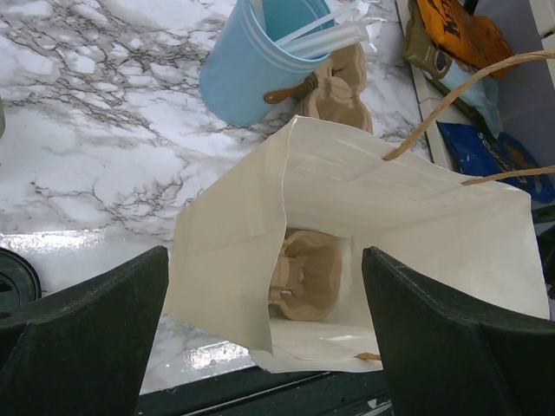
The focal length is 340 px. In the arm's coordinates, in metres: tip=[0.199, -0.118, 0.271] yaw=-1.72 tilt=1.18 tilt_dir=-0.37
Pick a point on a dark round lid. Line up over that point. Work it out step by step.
Dark round lid: at (13, 281)
Spot straight below the gripper: (197, 271)
Offset right in the picture: about -0.129 m
Offset up in the picture: about -0.004 m
Picture right, in the arm's axes = (cos(yaw), sin(yaw)) = (cos(-1.72), sin(-1.72)) = (-0.149, -0.989)
Picture up, in the arm's axes = (-sin(yaw), cos(yaw)) = (0.989, -0.149)
Move = offset right * picture right + offset up * picture up = -0.129 * (-0.149, -0.989) + (-0.004) * (0.989, -0.149) = (0.015, 0.128) m
Goal = tip + move = (0.199, -0.118) + (0.015, 0.128) = (0.214, 0.010) m
Length of the move = sqrt(0.015^2 + 0.128^2) = 0.129 m
Lined up before the move (within 0.02 m)? 0.129 >= 0.02, so no
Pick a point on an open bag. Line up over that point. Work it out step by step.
Open bag: at (416, 209)
Spot straight below the gripper: (197, 271)
Offset right in the picture: about 0.177 m
Offset up in the picture: about 0.058 m
Picture right, in the arm's axes = (cos(yaw), sin(yaw)) = (cos(-1.72), sin(-1.72)) = (-0.149, -0.989)
Picture up, in the arm's axes = (-sin(yaw), cos(yaw)) = (0.989, -0.149)
Move = offset right * picture right + offset up * picture up = 0.177 * (-0.149, -0.989) + 0.058 * (0.989, -0.149) = (0.031, -0.184) m
Goal = tip + move = (0.199, -0.118) + (0.031, -0.184) = (0.230, -0.302) m
Length of the move = sqrt(0.031^2 + (-0.184)^2) = 0.187 m
Lined up before the move (within 0.02 m)? 0.187 >= 0.02, so no
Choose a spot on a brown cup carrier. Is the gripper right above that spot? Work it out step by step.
Brown cup carrier: at (303, 273)
Spot straight below the gripper: (197, 271)
Offset right in the picture: about 0.185 m
Offset up in the picture: about 0.016 m
Picture right, in the arm's axes = (cos(yaw), sin(yaw)) = (cos(-1.72), sin(-1.72)) = (-0.149, -0.989)
Picture up, in the arm's axes = (-sin(yaw), cos(yaw)) = (0.989, -0.149)
Move = offset right * picture right + offset up * picture up = 0.185 * (-0.149, -0.989) + 0.016 * (0.989, -0.149) = (-0.012, -0.185) m
Goal = tip + move = (0.199, -0.118) + (-0.012, -0.185) = (0.187, -0.303) m
Length of the move = sqrt((-0.012)^2 + (-0.185)^2) = 0.185 m
Lined up (within 0.02 m)? 0.185 >= 0.02, so no
